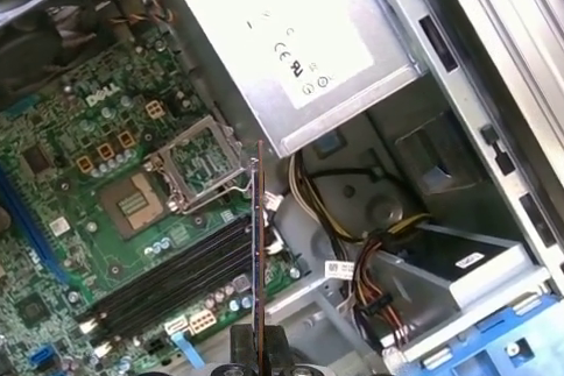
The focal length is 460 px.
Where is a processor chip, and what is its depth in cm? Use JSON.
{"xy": [133, 204], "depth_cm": 35.5}
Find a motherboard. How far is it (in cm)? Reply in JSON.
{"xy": [80, 217], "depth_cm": 35.6}
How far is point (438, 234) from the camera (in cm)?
28.4
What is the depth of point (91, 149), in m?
0.354
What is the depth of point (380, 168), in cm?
36.7
